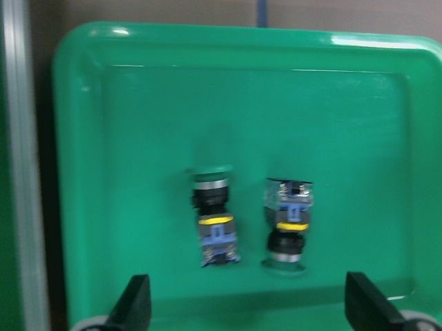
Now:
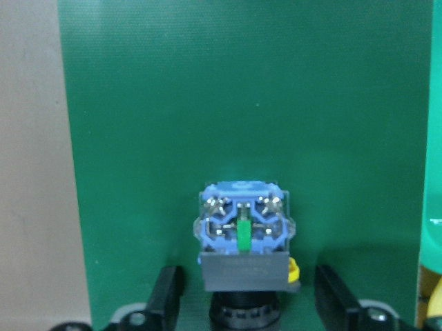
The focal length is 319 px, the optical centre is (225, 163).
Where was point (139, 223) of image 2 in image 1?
out of view
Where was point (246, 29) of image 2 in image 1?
out of view
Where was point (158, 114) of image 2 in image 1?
out of view
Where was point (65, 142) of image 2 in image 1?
out of view
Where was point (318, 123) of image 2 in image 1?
out of view
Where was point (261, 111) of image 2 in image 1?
out of view
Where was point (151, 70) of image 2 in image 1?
out of view
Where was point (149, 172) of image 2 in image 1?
out of view
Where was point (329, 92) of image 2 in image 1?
out of view
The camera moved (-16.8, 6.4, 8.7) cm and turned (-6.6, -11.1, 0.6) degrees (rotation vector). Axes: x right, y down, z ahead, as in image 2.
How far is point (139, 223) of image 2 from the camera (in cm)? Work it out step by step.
Same point in image 1: out of view, so can't triangulate
Depth by eye ≈ 14.0 cm
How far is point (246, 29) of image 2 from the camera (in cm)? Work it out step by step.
Same point in image 1: out of view, so can't triangulate
Depth by eye ≈ 12.7 cm
